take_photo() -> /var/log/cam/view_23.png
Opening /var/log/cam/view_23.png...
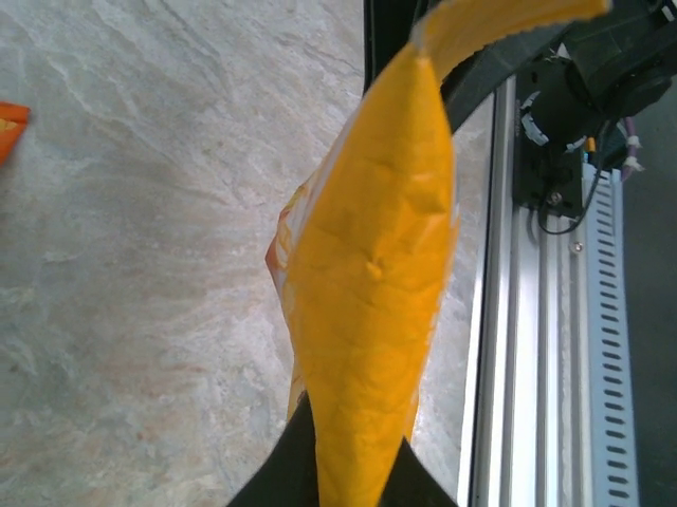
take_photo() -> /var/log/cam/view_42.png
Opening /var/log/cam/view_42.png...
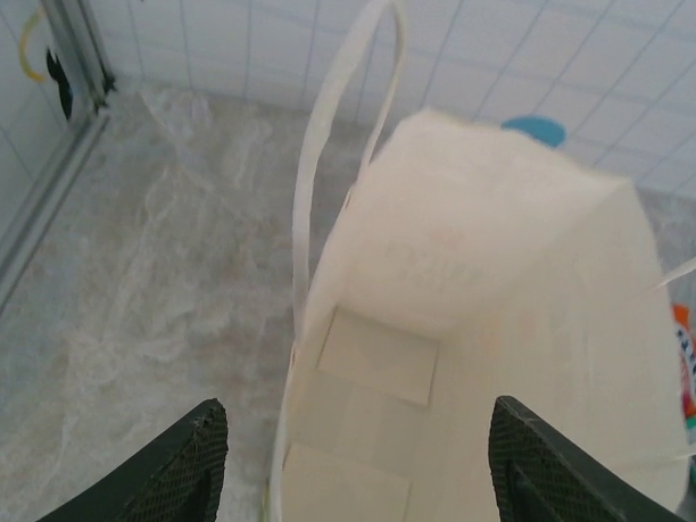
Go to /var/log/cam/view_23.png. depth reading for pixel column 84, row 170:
32.2cm
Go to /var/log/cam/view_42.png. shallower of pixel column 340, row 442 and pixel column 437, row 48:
pixel column 340, row 442
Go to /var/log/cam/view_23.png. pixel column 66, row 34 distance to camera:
35.7cm
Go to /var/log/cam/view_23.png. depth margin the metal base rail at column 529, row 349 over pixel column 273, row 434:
28.2cm
